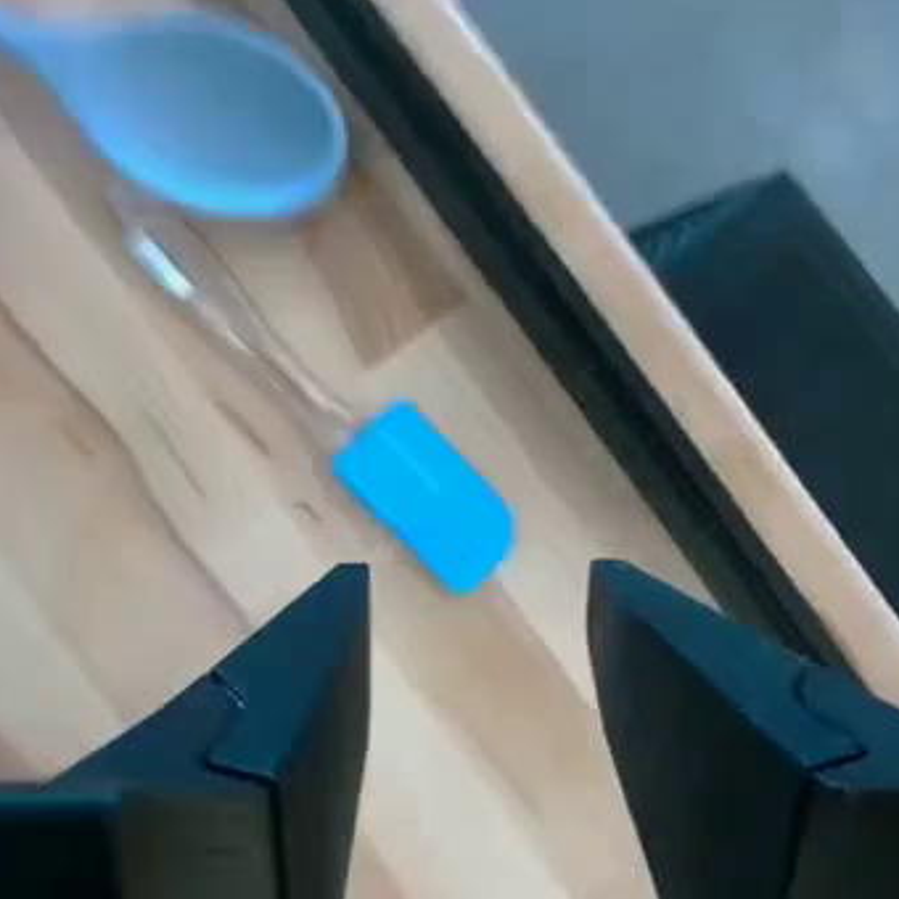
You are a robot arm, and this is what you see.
**Question:** the blue spatula at [429, 498] or the grey spoon at [167, 101] closer to fingers
**Answer:** The closer one is the blue spatula.

